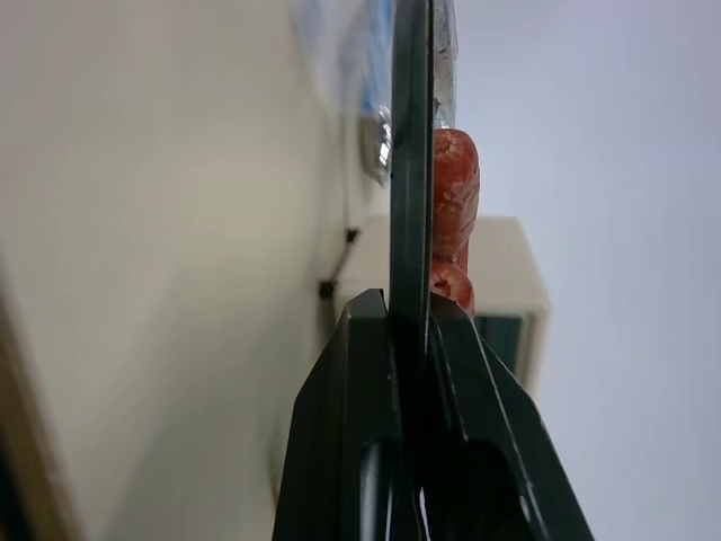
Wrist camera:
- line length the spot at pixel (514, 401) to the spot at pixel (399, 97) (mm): 47
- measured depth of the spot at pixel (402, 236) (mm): 68
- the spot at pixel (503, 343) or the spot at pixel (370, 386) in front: spot at pixel (370, 386)
